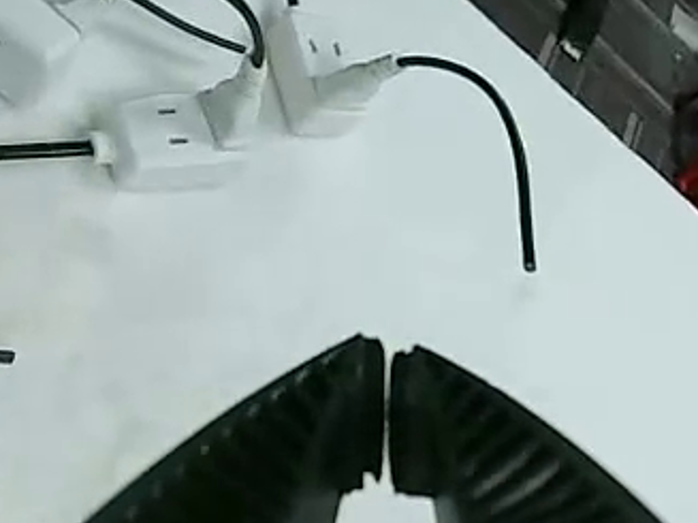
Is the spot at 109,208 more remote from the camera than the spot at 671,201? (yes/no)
No

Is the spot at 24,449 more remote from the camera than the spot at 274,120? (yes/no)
No

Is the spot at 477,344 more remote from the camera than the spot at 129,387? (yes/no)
Yes

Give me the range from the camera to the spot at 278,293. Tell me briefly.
Roughly 31.3 centimetres.

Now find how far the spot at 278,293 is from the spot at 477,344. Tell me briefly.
Roughly 7.9 centimetres in a straight line.

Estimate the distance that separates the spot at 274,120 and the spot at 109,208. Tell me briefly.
I'd say 6.9 centimetres.

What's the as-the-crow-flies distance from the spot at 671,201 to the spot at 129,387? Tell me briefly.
My estimate is 26.5 centimetres.

